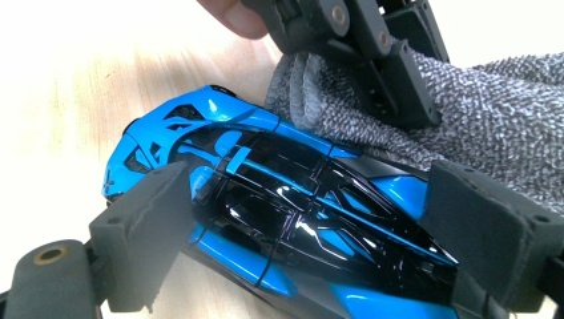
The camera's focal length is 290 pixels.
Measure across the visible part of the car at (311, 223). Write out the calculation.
Physical span ~ 12.6 cm
Edge pixels: (119, 142), (453, 283)
Span in the image = sqrt((453 - 119)**2 + (283 - 142)**2) = 363 px
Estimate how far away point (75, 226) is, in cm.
12.4
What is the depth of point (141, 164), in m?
0.103
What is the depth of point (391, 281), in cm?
8.4
